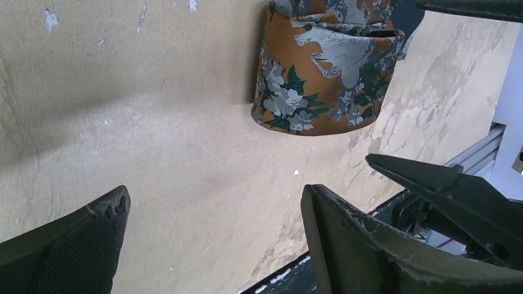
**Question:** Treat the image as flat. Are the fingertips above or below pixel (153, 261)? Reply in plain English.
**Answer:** The fingertips appear above pixel (153, 261) in the image.

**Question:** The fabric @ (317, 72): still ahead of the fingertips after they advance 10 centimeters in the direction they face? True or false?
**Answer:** False

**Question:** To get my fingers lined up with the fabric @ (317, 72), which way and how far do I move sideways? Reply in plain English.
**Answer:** Maybe 4.9 centimeters to the right.

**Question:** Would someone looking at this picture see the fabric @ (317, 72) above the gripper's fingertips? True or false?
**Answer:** True.

